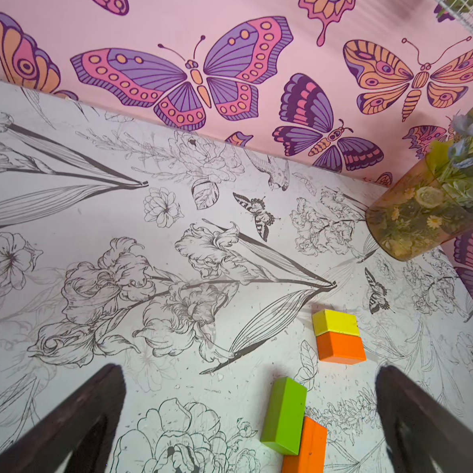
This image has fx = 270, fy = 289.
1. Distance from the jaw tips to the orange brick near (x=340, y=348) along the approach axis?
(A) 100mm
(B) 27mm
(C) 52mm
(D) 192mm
D
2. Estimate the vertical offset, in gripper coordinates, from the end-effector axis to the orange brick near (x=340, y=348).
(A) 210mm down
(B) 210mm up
A
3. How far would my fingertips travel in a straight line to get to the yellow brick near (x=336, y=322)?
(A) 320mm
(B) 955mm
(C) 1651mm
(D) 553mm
A
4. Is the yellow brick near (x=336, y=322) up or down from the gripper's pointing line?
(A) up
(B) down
B
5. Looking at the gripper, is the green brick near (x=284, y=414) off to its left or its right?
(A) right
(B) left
A
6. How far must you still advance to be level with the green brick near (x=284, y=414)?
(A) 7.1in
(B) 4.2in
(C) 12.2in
B
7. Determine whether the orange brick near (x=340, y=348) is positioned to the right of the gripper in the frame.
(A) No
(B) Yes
B
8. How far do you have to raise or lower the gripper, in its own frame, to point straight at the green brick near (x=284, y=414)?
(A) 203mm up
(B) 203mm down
B
